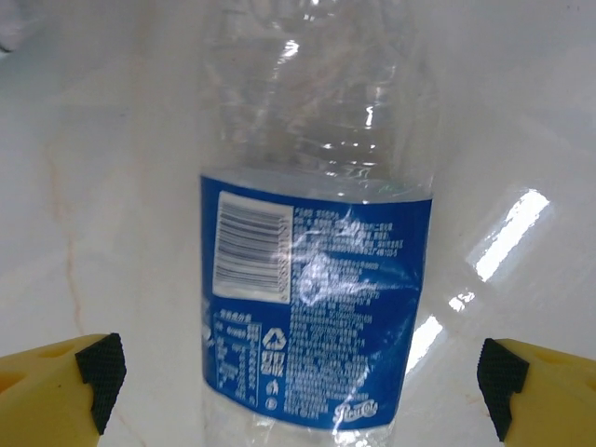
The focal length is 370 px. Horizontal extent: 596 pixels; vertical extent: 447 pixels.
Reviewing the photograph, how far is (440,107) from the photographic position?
0.410ft

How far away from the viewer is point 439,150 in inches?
5.08

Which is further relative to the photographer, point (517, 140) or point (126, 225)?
point (126, 225)

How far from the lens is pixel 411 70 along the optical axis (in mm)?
123

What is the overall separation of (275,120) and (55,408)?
10.6 centimetres

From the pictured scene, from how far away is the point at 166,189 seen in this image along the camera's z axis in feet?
0.497

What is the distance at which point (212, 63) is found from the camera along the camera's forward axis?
133mm

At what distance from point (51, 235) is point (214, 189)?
0.109 m

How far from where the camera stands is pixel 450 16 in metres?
0.117

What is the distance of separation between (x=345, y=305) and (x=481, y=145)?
0.074 meters

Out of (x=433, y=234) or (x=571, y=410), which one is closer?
(x=571, y=410)

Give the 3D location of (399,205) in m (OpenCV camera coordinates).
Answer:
(0.027, -0.005, 0.097)

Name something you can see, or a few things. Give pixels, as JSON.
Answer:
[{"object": "clear blue-labelled bottle", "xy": [317, 308]}]

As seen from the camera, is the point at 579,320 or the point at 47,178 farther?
the point at 47,178

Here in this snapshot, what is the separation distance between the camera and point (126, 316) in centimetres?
17.4

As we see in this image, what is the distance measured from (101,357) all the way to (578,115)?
157 millimetres

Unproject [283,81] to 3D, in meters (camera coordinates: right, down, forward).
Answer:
(-0.005, -0.051, 0.131)

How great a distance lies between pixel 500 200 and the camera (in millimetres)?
130
